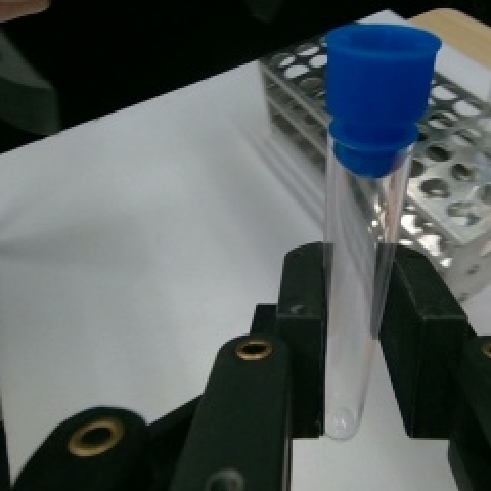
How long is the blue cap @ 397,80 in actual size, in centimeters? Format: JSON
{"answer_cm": 2}
